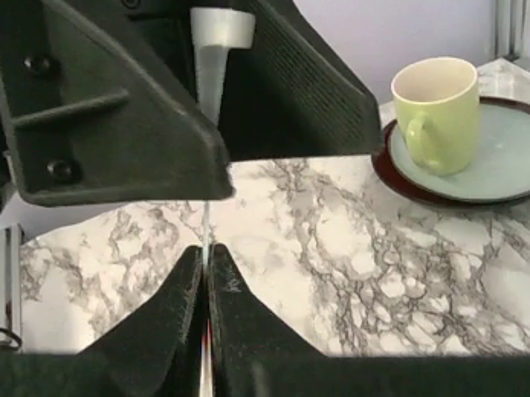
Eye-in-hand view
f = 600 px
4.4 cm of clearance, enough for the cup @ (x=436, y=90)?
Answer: No.
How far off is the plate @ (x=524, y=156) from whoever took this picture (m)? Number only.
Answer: 0.620
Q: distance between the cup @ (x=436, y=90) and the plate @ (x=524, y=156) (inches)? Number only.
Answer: 4.6
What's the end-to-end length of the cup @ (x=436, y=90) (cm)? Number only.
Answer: 12.0
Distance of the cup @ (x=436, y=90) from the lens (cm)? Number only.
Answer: 61.7
